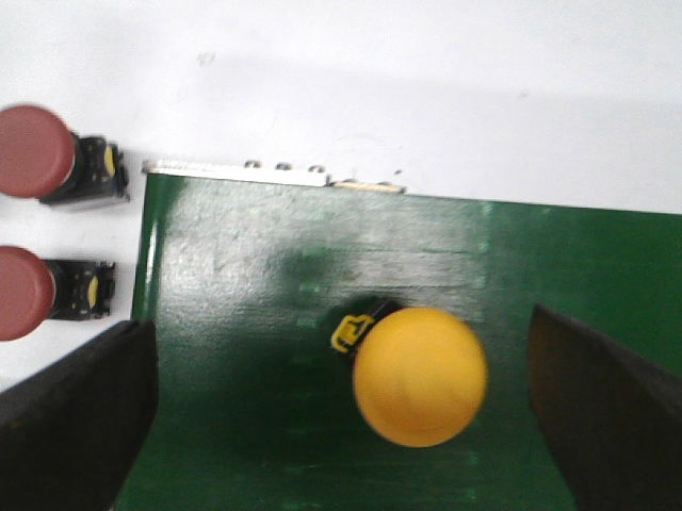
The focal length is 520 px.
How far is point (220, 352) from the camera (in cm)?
21.7
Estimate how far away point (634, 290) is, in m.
0.226
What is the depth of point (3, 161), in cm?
21.1
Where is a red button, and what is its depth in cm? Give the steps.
Position in the image: (36, 143)
Edges: (37, 106), (37, 197)
Span in the image = 197 - 106 = 91 px
True span ≈ 3.6 cm
Depth = focal length × true span / span in the image = 520 × 3.6 / 91 = 20.6 cm
